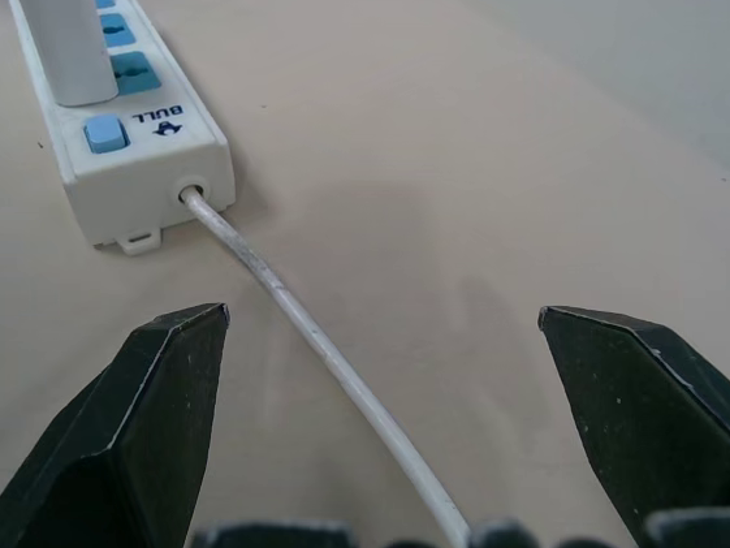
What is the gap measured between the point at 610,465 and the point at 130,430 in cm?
7.2

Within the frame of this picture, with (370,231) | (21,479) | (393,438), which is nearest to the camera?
(21,479)

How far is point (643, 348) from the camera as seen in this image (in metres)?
0.073

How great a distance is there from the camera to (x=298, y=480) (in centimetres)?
13.9

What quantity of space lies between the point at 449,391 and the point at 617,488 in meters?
0.086

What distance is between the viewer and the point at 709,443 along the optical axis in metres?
0.063

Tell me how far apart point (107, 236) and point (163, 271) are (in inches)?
0.93

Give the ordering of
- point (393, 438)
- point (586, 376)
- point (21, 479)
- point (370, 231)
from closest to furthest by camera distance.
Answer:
1. point (21, 479)
2. point (586, 376)
3. point (393, 438)
4. point (370, 231)

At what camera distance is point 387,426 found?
0.155m

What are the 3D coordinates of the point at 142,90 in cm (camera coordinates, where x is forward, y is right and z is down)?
(19.6, -8.7, -7.2)

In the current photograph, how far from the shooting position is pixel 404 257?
8.04 inches

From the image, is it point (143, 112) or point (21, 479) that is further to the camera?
point (143, 112)

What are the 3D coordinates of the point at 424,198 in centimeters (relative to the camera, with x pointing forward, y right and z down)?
(22.9, 2.6, -3.4)

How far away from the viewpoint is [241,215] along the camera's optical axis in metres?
0.209

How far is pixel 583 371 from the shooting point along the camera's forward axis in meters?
0.090

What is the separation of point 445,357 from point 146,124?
13.5cm

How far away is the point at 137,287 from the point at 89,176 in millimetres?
42

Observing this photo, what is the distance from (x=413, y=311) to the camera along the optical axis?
0.187m

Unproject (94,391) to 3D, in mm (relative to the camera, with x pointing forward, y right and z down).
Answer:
(63, -34, 15)

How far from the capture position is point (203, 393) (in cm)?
8.8

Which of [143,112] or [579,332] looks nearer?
[579,332]

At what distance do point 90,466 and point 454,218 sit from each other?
7.35 inches

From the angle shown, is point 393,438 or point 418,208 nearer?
point 393,438
